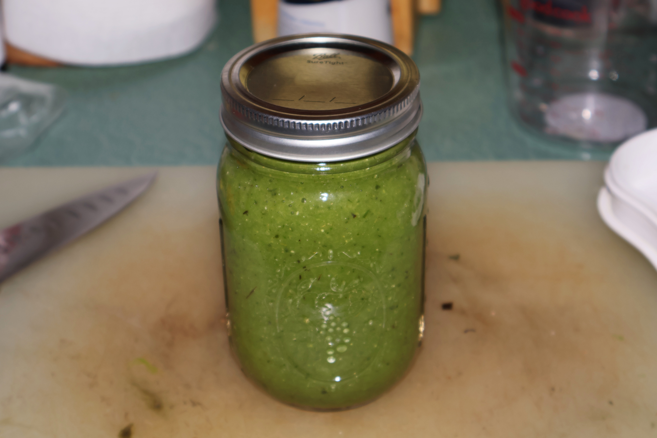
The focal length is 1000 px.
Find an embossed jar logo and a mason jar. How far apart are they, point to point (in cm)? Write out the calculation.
Embossed jar logo: at (331, 319), depth: about 39.4 cm
Mason jar: at (322, 216), depth: about 36.6 cm
Gap in the image plane: about 4.1 cm
Depth gap = 39.4 - 36.6 = 2.8 cm
Straight-line distance = sqrt(gap in the image plane^2 + depth gap^2) = sqrt(4.1^2 + 2.8^2) = 5.0 cm
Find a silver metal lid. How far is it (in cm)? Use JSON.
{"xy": [320, 97], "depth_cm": 36.8}
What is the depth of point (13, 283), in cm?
49.3
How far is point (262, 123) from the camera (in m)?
0.353
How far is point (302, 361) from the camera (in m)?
0.407
